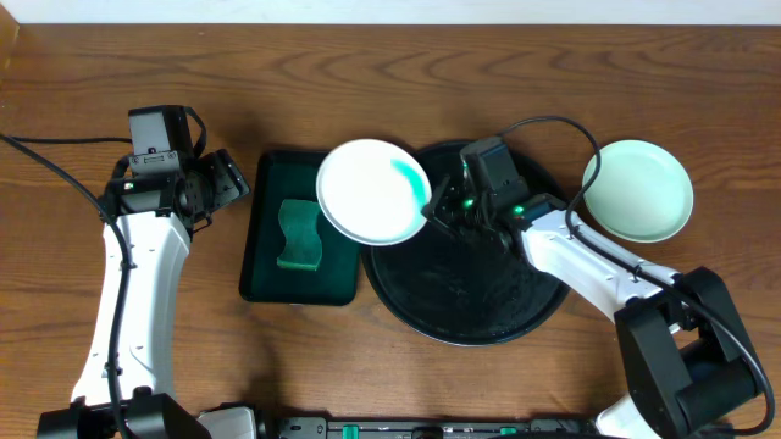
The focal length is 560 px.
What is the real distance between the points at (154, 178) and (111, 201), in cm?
4.3
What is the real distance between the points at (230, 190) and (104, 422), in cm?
34.5
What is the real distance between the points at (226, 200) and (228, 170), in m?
0.044
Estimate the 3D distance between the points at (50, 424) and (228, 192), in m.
0.369
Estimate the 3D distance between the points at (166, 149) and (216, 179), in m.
0.132
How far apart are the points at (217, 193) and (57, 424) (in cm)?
36.6
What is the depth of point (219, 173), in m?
0.709
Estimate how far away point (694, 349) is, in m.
0.480
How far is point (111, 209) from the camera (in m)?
0.516
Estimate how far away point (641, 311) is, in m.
0.455
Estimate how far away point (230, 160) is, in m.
0.734
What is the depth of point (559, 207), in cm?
63.3
